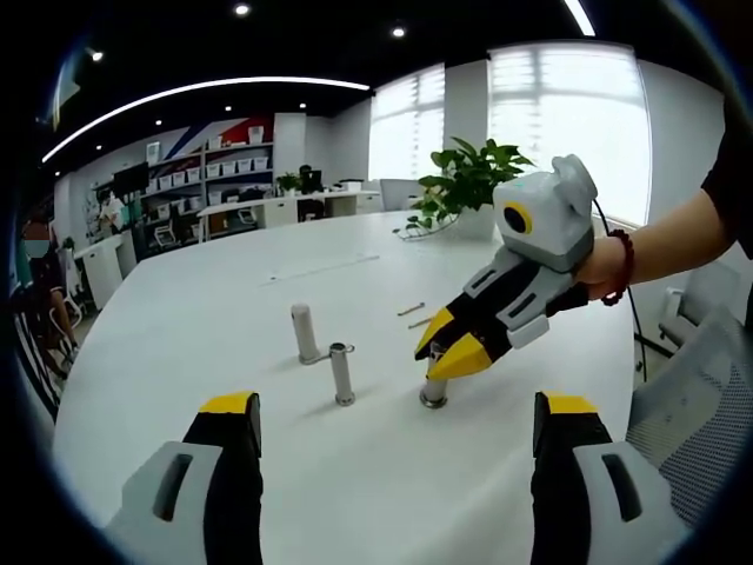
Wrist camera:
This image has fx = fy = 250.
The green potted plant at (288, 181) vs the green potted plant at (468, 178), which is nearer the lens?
the green potted plant at (468, 178)
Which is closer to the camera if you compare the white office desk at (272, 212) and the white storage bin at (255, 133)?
the white office desk
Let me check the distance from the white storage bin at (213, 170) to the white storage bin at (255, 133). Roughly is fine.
around 121 centimeters
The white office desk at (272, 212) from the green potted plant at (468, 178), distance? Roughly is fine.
around 261 centimeters
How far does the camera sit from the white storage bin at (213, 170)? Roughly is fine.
around 368 centimeters
